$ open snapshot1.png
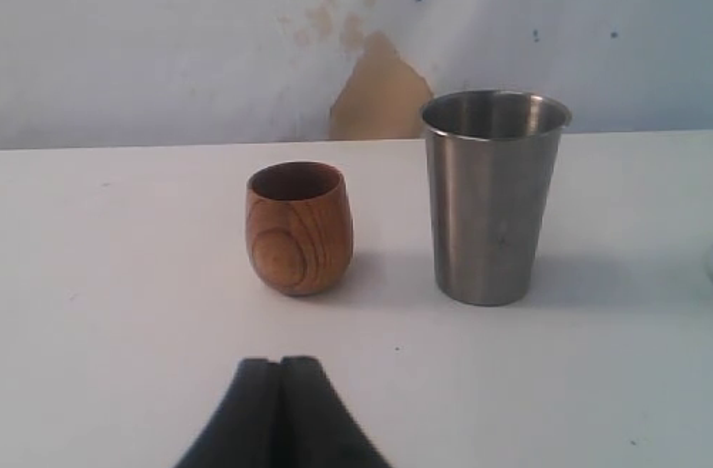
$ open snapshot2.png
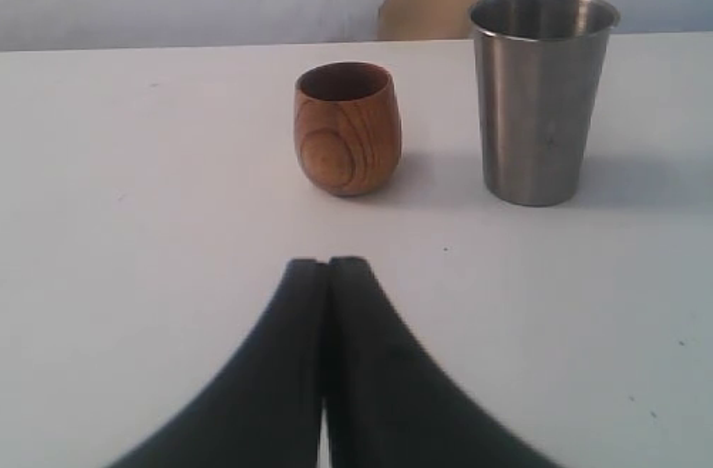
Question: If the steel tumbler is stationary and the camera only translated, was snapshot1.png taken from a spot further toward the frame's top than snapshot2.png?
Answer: yes

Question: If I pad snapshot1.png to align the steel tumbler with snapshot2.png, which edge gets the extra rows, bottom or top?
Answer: bottom

